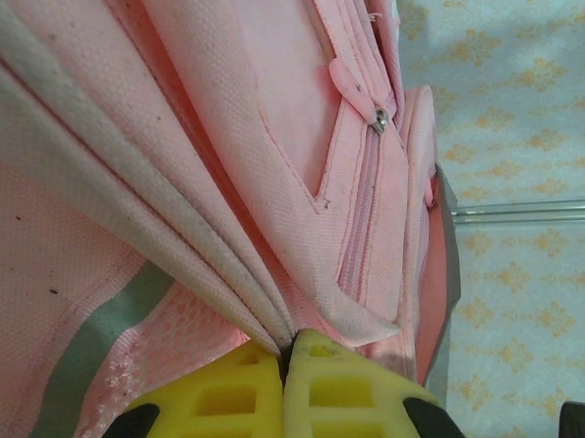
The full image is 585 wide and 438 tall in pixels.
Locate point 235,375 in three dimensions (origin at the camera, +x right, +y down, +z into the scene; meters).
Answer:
(-0.011, 0.029, 0.073)

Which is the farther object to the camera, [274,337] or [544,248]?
[544,248]

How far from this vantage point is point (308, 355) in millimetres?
80

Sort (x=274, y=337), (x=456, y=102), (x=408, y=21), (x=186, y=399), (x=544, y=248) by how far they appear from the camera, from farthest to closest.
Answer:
(x=544, y=248) > (x=456, y=102) > (x=408, y=21) > (x=274, y=337) > (x=186, y=399)

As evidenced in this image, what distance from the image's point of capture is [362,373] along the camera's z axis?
72mm

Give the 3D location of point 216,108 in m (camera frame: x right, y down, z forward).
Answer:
(-0.016, -0.023, 0.080)

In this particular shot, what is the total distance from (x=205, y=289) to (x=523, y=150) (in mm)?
671

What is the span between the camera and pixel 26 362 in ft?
0.264

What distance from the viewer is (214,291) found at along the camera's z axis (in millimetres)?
77

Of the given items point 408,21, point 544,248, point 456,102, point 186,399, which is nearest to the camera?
point 186,399

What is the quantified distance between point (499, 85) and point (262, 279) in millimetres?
539

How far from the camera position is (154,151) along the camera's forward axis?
0.066 meters

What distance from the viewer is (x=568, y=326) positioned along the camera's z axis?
65.3cm

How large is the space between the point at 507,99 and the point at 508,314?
0.398 meters

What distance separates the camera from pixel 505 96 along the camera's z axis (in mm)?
519

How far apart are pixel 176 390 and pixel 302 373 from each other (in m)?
0.023

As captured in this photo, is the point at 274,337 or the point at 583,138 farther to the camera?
the point at 583,138

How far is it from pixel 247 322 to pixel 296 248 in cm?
2.8

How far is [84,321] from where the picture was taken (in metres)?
0.086

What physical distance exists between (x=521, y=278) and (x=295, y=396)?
78.8cm

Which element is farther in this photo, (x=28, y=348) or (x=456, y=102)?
(x=456, y=102)

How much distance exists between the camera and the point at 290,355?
0.081 m

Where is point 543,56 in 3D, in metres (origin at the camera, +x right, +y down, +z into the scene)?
(0.295, -0.191, 0.452)
